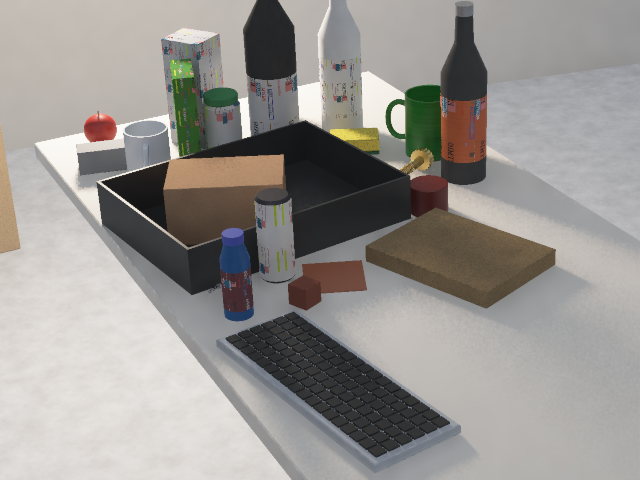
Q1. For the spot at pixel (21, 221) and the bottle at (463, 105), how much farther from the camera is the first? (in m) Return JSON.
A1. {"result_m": 1.93}

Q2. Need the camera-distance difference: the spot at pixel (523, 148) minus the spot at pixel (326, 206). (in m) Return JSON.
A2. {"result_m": 2.40}

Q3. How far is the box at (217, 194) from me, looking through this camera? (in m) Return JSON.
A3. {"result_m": 2.08}

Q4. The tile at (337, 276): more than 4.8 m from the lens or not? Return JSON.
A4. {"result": false}

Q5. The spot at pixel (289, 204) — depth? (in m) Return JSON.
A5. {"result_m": 1.96}

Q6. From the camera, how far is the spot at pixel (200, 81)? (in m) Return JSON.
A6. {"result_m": 2.40}

